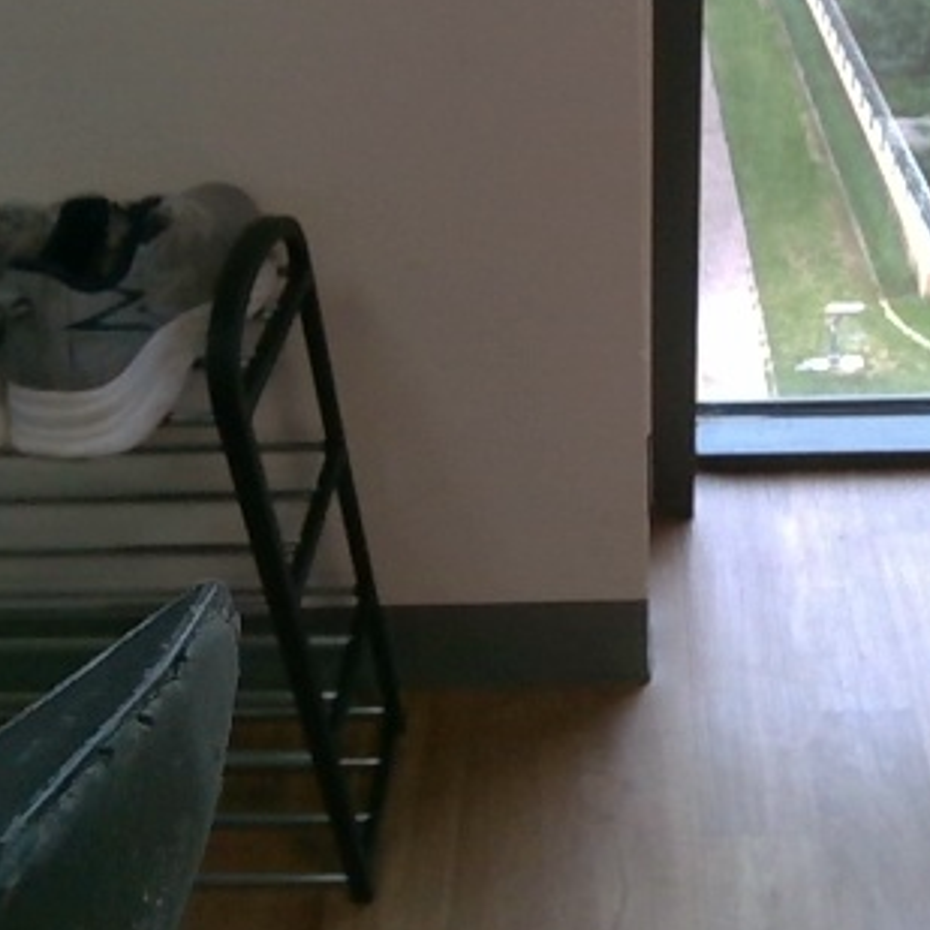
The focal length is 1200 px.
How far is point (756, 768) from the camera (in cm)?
101.6
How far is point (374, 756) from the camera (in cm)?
98.1
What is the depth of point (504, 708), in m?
1.056
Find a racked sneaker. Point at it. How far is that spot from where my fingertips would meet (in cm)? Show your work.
Where the fingertips would meet: pixel (733, 627), depth ≈ 10.0 cm
Racked sneaker: pixel (106, 329), depth ≈ 60.2 cm
Forward = object depth − fingertip depth = 60.2 − 10.0 = 50.2 cm
Right of the fingertips ≈ -27.6 cm
Down from the fingertips ≈ -3.7 cm
Total distance = √(forward² + right² + down²) = √(50.2² + (-27.6)² + (-3.7)²) = 57.4 cm
